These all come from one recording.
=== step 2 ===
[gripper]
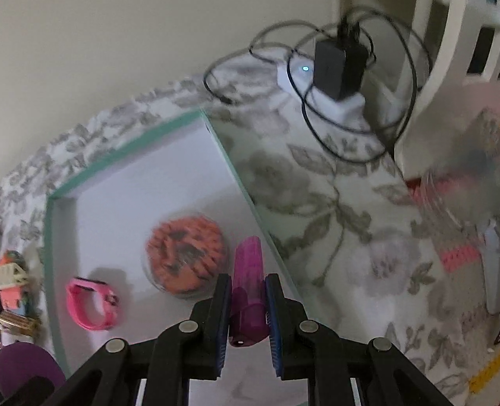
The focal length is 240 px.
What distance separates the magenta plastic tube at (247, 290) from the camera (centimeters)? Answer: 11.3 cm or so.
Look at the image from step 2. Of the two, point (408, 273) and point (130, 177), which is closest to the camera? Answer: It looks like point (408, 273) is nearer.
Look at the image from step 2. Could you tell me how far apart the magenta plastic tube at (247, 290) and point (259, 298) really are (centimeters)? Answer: approx 0.7 cm
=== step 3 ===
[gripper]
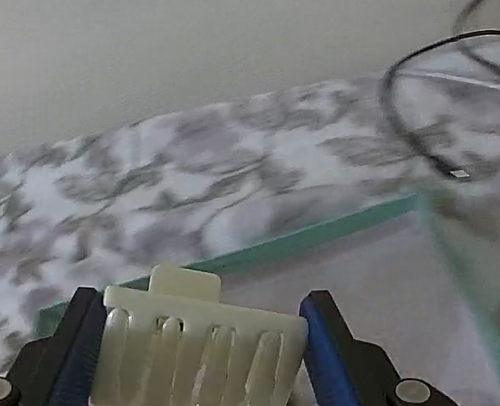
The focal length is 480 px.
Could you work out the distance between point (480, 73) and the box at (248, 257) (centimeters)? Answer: I get 24.3 cm.
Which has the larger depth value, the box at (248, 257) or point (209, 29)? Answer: It's point (209, 29).
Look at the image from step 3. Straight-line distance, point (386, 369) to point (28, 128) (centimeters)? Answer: 43.5 cm or so.
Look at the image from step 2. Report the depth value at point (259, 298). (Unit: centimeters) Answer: It's roughly 10.8 cm from the lens.
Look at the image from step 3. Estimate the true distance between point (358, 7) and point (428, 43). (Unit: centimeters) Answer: I'd say 7.7 cm.
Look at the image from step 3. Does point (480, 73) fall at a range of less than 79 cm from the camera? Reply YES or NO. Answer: YES
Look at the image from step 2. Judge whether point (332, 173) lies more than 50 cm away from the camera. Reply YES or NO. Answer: NO
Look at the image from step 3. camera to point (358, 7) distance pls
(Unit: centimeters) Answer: 37.1 cm.
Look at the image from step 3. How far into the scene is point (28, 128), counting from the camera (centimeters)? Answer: Around 43.1 cm.
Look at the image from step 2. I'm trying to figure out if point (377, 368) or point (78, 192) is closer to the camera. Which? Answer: Point (377, 368) is nearer.
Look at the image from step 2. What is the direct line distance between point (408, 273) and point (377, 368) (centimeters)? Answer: Just about 14.9 cm.
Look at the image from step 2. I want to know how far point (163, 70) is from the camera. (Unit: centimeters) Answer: Point (163, 70) sits about 35.1 cm away.
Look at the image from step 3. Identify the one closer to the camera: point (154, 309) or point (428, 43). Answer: Point (154, 309) is closer.
